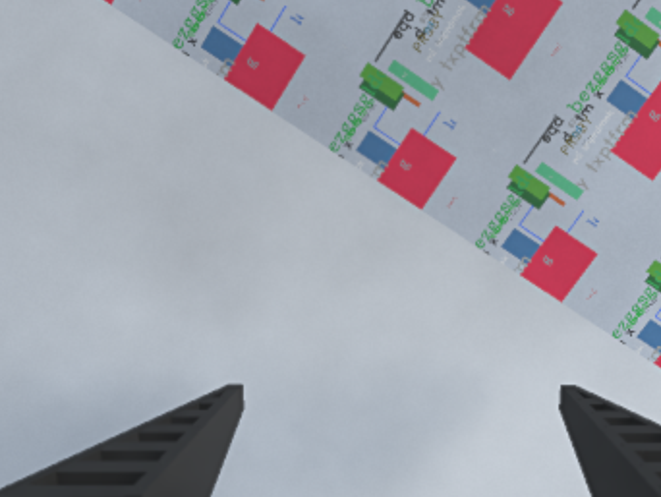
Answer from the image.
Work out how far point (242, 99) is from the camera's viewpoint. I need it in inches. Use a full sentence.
Point (242, 99) is at a depth of 6.3 in.
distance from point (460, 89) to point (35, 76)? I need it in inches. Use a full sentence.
Taking depth into account, point (460, 89) and point (35, 76) are 4.8 in apart.
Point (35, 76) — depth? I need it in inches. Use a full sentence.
The distance from the camera to point (35, 76) is 6.6 in.
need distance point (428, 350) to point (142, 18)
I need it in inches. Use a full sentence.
Measured in 3D, the distance from point (428, 350) to point (142, 18) is 5.1 in.
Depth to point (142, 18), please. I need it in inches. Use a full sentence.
Seen from the camera, point (142, 18) lies at a depth of 6.3 in.
